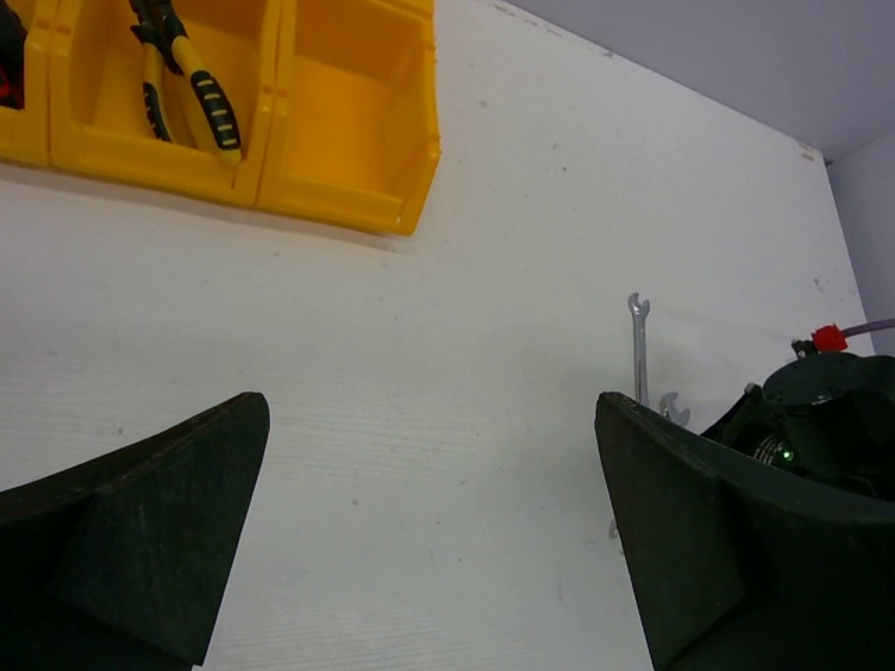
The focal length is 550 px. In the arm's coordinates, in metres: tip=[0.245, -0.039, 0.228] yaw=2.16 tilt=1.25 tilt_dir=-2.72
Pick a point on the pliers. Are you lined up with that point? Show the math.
Pliers: pixel (160, 31)
Spot straight below the gripper: (275, 475)
Gap right in the image ≈ -0.110 m
Gap up in the image ≈ 0.271 m
Image right, in the arm's axes = (cos(yaw), sin(yaw)) = (cos(2.16), sin(2.16)) = (-0.556, 0.831)
Image up, in the arm's axes = (-sin(yaw), cos(yaw)) = (-0.831, -0.556)
Move = gap right × image right + gap up × image up = -0.110 × (-0.556, 0.831) + 0.271 × (-0.831, -0.556) = (-0.164, -0.242) m
Goal = tip + move = (0.245, -0.039) + (-0.164, -0.242) = (0.081, -0.281) m
Distance to move = √((-0.164)² + (-0.242)²) = 0.292 m
Lined up (within 0.02 m)? 0.292 ≥ 0.02, so no
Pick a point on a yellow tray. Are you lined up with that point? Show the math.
Yellow tray: pixel (23, 126)
Spot straight below the gripper: (275, 475)
Gap right in the image ≈ -0.165 m
Gap up in the image ≈ 0.183 m
Image right, in the arm's axes = (cos(yaw), sin(yaw)) = (cos(2.16), sin(2.16)) = (-0.556, 0.831)
Image up, in the arm's axes = (-sin(yaw), cos(yaw)) = (-0.831, -0.556)
Move = gap right × image right + gap up × image up = -0.165 × (-0.556, 0.831) + 0.183 × (-0.831, -0.556) = (-0.060, -0.239) m
Goal = tip + move = (0.245, -0.039) + (-0.060, -0.239) = (0.185, -0.278) m
Distance to move = √((-0.060)² + (-0.239)²) = 0.246 m
Lined up (within 0.02 m)? 0.246 ≥ 0.02, so no
